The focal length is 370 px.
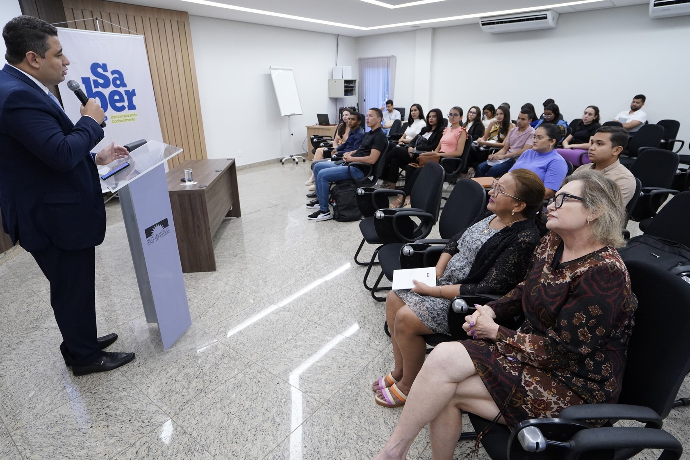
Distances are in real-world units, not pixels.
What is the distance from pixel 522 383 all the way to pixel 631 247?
159 centimetres

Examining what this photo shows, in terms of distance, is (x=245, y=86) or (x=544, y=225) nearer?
(x=544, y=225)

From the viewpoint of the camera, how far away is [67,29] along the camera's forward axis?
15.0ft

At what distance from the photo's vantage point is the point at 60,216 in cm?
174

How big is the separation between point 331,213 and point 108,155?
298 cm

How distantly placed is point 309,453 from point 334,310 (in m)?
1.17

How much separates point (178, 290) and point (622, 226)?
2290mm

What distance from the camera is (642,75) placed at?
6.88 metres

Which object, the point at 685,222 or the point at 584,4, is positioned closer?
the point at 685,222

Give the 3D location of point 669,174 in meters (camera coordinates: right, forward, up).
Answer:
(2.89, 3.37, 0.50)

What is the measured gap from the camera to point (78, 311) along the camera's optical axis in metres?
1.93

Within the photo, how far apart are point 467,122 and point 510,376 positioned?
6166 millimetres

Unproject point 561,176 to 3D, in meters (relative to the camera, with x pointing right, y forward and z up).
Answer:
(1.80, 3.14, 0.44)

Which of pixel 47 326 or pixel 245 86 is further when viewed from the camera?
pixel 245 86

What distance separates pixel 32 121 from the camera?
157cm

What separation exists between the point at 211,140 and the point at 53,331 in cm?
545

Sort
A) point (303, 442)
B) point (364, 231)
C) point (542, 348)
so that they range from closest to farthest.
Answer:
1. point (542, 348)
2. point (303, 442)
3. point (364, 231)

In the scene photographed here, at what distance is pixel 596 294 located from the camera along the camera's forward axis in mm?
1173

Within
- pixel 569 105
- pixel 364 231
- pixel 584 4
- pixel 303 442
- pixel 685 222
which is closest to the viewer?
pixel 303 442

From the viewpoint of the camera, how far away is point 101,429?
5.71 ft

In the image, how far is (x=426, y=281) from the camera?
1941 millimetres

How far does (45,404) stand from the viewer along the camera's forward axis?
1885 millimetres

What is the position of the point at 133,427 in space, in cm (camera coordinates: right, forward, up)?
(-101, 175, -95)
